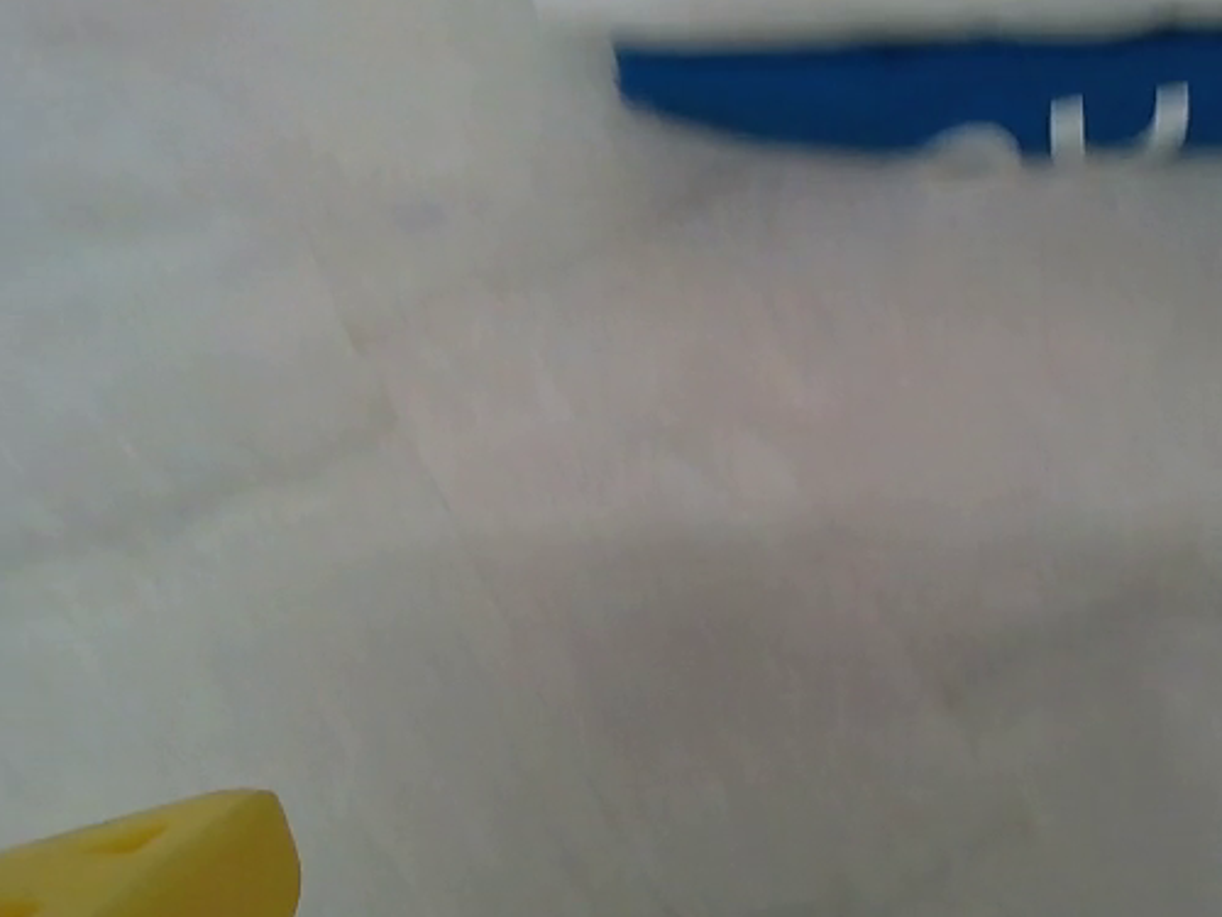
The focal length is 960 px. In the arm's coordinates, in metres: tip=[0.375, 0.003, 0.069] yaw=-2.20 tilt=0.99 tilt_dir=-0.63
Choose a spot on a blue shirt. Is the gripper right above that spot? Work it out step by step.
Blue shirt: at (793, 94)
Going straight down, the gripper lands at: (772, 908)
Error right in the image ≈ 0.006 m
Error up in the image ≈ 0.154 m
Image right, in the arm's axes = (cos(yaw), sin(yaw)) = (cos(-2.20), sin(-2.20)) = (-0.589, -0.808)
Image up, in the arm's axes = (-sin(yaw), cos(yaw)) = (0.808, -0.589)
Move = error right · image right + error up · image up = 0.006 · (-0.589, -0.808) + 0.154 · (0.808, -0.589) = (0.121, -0.096) m
New position = tip + move = (0.375, 0.003) + (0.121, -0.096) = (0.496, -0.093) m
Distance to move = √(0.121² + (-0.096)²) = 0.154 m
Lined up (within 0.02 m)? 0.154 ≥ 0.02, so no
